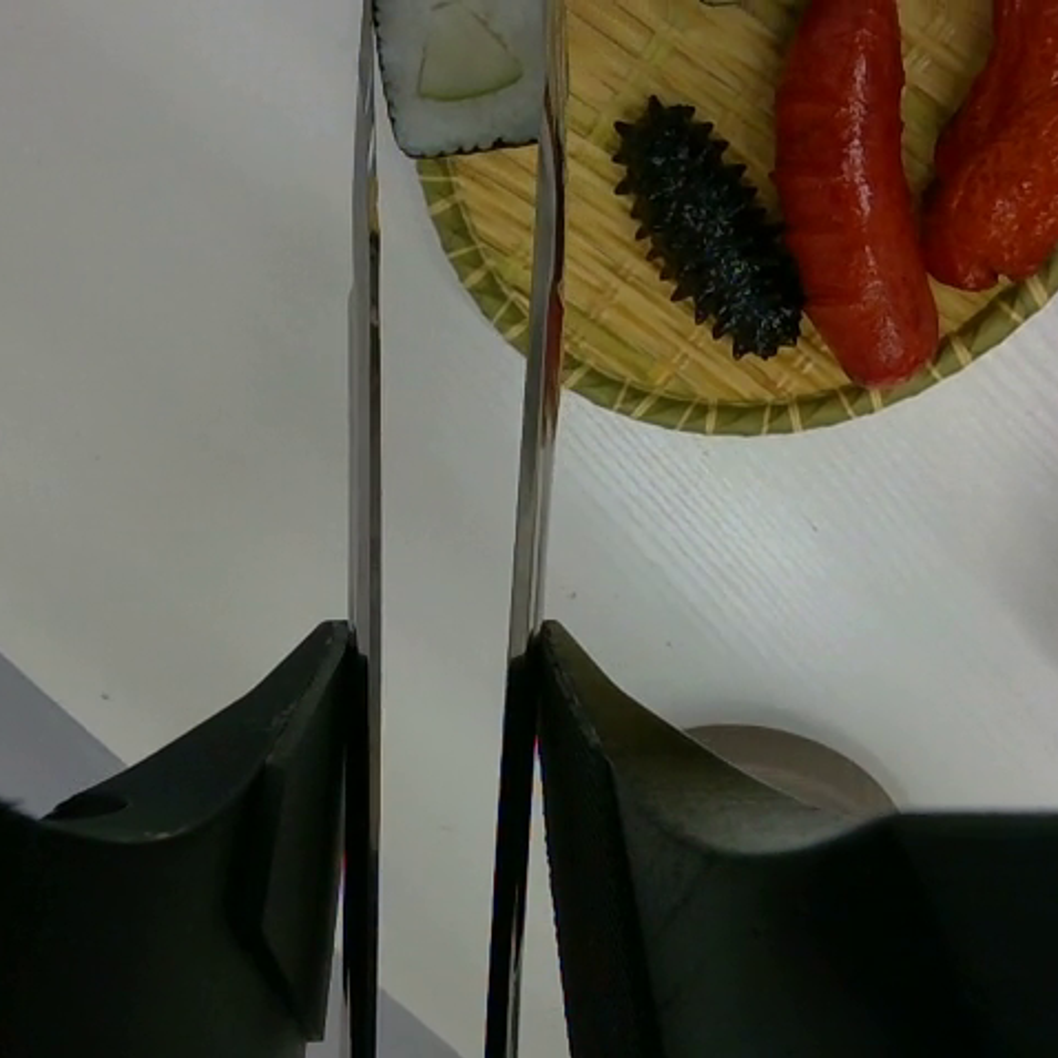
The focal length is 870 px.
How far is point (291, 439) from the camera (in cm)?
33.0
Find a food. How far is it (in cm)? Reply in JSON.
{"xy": [853, 237], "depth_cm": 20.5}
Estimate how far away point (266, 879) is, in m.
0.078
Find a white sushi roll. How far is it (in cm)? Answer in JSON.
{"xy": [459, 60], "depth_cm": 14.1}
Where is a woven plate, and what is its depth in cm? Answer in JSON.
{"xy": [647, 364], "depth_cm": 25.6}
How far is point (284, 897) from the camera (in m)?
0.087
